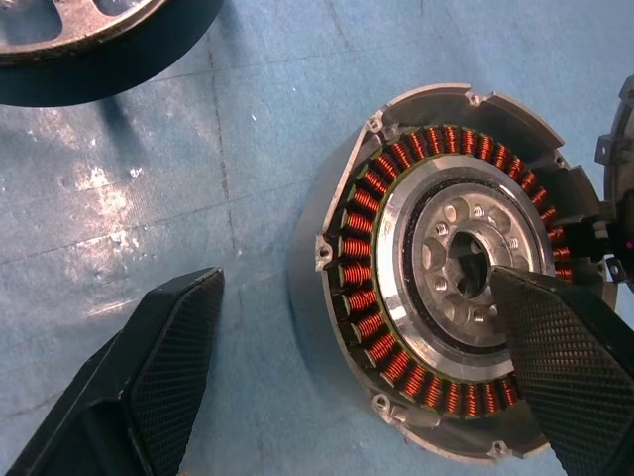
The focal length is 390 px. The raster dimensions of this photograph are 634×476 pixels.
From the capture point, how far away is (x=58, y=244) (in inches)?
3.73

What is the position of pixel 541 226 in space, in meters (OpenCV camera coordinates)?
(0.073, -0.004, 0.124)

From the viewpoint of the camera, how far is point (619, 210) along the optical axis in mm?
115

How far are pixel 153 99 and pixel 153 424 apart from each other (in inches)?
3.35

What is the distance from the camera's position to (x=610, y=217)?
117mm

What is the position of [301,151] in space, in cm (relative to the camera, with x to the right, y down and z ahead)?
(-0.3, -2.8, 12.5)

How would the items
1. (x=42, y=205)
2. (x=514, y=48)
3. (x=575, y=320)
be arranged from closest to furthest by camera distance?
(x=575, y=320)
(x=42, y=205)
(x=514, y=48)

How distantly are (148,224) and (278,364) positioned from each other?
52mm

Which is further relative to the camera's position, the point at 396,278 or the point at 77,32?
the point at 396,278

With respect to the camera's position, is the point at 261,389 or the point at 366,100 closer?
the point at 261,389

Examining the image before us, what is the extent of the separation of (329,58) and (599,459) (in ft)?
0.423

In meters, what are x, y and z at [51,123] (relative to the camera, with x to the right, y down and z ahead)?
(-0.066, -0.029, 0.098)

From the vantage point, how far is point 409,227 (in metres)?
0.106

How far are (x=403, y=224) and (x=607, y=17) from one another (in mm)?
206

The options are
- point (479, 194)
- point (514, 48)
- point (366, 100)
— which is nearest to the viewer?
point (479, 194)

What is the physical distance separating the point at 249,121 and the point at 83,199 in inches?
2.01

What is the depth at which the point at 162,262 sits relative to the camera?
0.104 m

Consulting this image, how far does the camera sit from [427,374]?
10.2 cm

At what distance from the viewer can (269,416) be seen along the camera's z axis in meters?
0.108

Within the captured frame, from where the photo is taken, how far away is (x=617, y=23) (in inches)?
8.39

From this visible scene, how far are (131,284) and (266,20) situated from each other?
9.4cm

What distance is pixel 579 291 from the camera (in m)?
0.076

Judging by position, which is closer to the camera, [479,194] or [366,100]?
[479,194]
